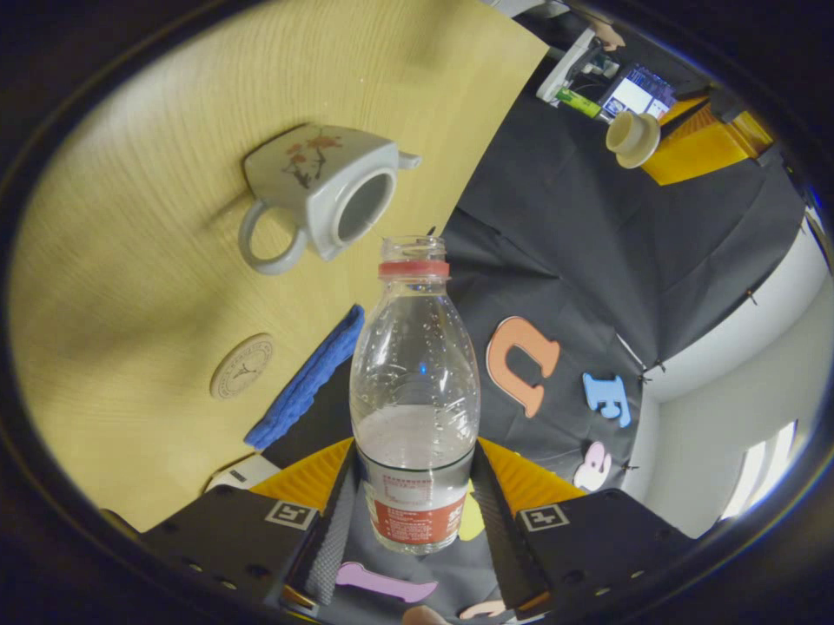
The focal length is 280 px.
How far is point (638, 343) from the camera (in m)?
1.253
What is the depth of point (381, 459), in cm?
10.3
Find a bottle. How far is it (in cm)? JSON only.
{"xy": [413, 371], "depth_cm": 10.2}
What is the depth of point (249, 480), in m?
0.367
